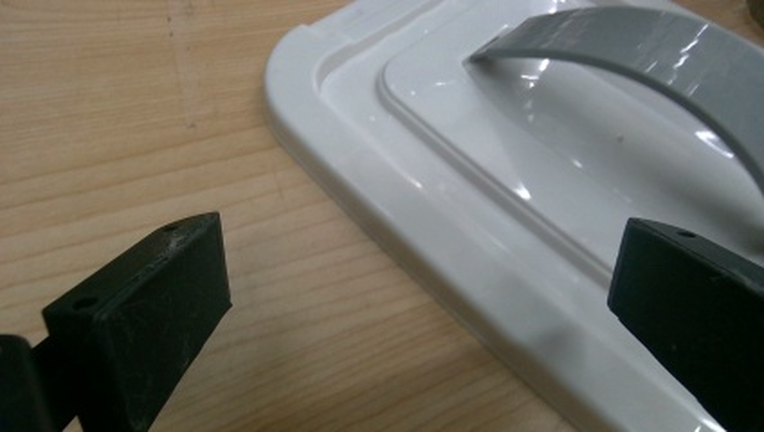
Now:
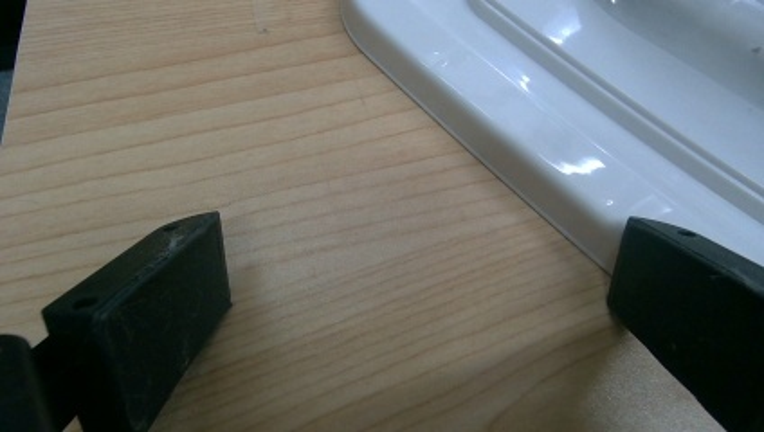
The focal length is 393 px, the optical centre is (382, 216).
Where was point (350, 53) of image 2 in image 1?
[271, 146]
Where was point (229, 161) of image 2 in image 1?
hidden
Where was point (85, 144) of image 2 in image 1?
[15, 247]
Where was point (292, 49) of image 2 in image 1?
[218, 144]
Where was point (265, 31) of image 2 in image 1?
[193, 126]
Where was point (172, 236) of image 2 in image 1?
on the gripper
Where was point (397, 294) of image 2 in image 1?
[305, 382]
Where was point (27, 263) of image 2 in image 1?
out of view
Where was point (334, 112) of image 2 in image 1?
[254, 206]
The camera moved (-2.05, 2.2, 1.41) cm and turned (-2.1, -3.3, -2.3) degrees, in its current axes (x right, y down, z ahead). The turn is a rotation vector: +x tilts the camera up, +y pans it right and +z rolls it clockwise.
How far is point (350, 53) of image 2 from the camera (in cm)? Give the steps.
Match in image 1: (271, 146)
Lens distortion: small
Corrected for the turn = (271, 146) rotated by (2.1, 3.3, 2.3) degrees = (297, 128)
Disparity in y = 128 - 53 = 75 px
Pixels from centre = 128 - 216 = -88 px
Depth = (focal length · move down - pixels from centre · move ahead) / disparity = (393 · 2.2 - (-88) · 1.41) / 75 = (864.6 - (-124.08)) / 75 = 988.68 / 75 = 13.2 cm
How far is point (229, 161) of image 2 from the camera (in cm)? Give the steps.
Match in image 1: hidden, so can't triangulate
Depth by eye ≈ 11.3 cm
